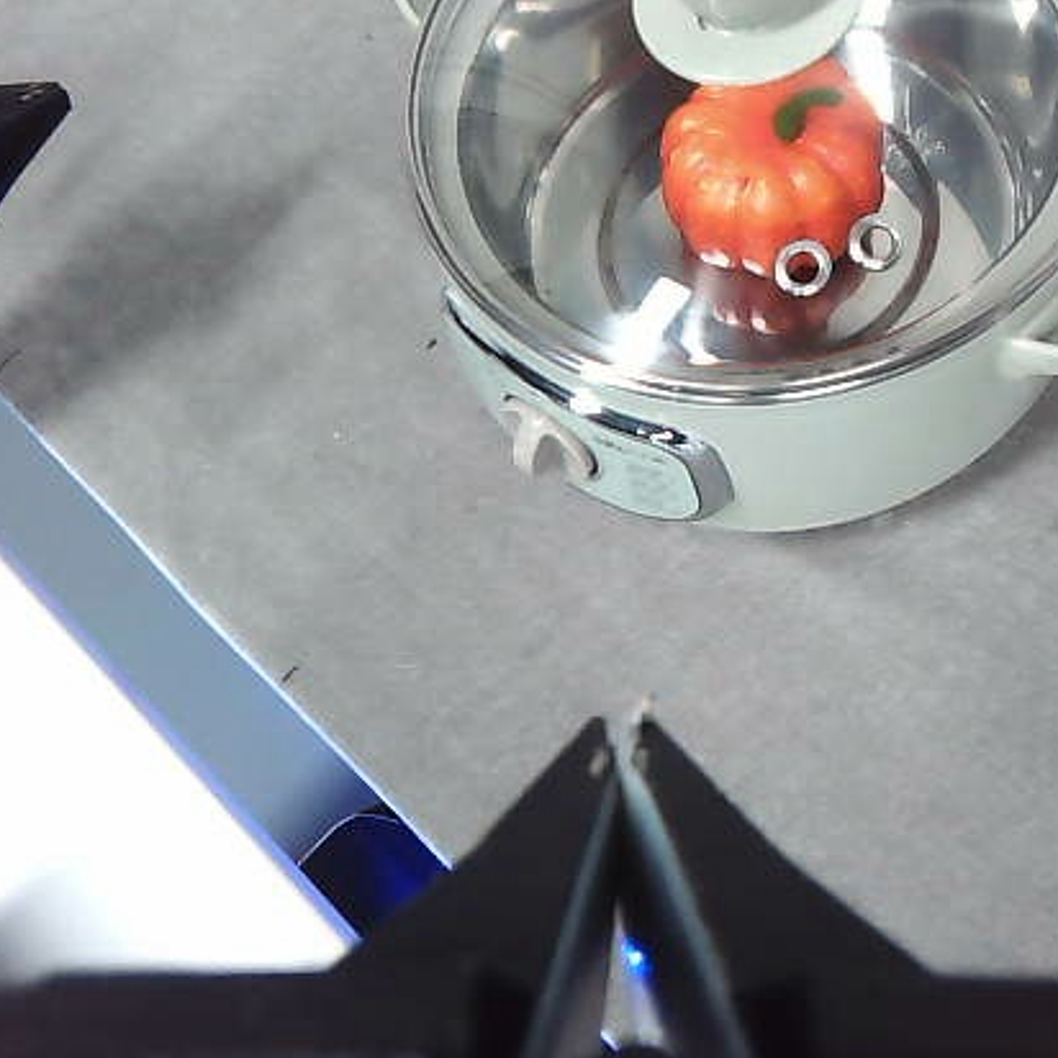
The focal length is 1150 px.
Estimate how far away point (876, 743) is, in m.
0.43
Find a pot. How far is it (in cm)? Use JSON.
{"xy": [694, 391], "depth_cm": 34.6}
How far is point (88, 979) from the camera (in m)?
0.06
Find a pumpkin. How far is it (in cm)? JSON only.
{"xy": [769, 165], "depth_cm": 40.9}
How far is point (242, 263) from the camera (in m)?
0.56
